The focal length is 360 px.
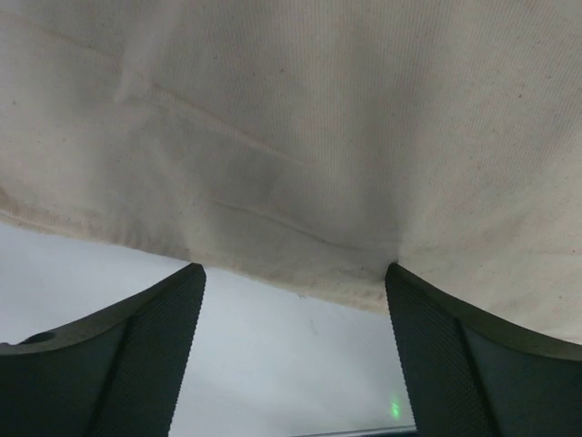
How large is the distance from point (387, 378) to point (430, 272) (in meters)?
0.12

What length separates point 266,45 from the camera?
85 millimetres

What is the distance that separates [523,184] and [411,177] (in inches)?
1.42

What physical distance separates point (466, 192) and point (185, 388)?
248 millimetres

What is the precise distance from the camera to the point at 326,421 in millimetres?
316

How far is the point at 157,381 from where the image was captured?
0.10 m

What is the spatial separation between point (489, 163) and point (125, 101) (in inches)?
4.22

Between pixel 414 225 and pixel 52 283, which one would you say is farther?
pixel 52 283

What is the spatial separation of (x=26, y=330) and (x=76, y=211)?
0.13 meters

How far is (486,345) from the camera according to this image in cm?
6.9

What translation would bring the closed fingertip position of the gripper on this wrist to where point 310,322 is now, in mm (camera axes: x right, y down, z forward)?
(8, 32, 34)

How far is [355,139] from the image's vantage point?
0.10 metres

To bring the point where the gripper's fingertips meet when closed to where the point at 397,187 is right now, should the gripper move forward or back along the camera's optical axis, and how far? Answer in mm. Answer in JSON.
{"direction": "back", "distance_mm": 34}

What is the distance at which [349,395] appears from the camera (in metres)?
0.26

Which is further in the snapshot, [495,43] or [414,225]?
[414,225]

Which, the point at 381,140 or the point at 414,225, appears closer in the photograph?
the point at 381,140

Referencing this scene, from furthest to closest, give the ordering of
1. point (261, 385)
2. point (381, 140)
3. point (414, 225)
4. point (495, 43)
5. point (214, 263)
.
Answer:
point (261, 385) → point (214, 263) → point (414, 225) → point (381, 140) → point (495, 43)

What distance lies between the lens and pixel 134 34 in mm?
84

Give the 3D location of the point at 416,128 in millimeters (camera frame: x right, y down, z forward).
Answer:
(33, -26, 99)

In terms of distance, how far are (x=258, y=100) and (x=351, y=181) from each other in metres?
0.04

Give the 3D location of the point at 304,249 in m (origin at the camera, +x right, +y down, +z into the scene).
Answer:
(0.003, 0.011, 0.140)

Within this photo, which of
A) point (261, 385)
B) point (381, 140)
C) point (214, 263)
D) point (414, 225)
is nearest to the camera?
point (381, 140)

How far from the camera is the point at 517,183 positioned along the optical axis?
0.11 meters

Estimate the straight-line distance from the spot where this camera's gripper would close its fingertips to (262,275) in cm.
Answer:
1.5

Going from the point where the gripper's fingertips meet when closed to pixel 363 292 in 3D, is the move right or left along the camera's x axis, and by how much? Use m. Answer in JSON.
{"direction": "right", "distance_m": 0.031}

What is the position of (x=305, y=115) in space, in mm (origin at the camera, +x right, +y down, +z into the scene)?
(2, -29, 98)

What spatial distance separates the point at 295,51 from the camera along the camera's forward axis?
86 mm
